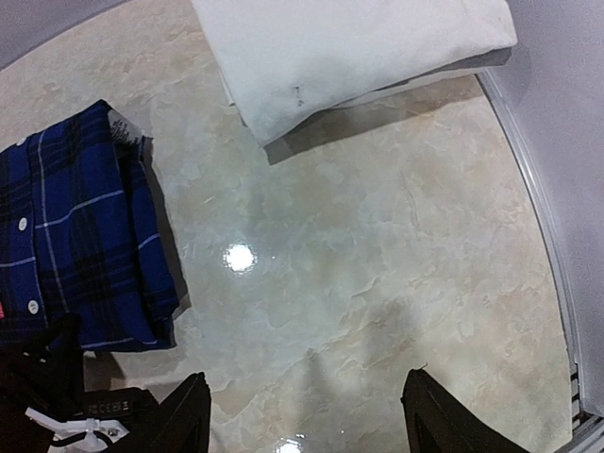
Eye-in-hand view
Relative to the gripper, the small white button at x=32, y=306 is on the left.
The gripper backs away from the plaid shirt at x=82, y=252 by moving to the right.
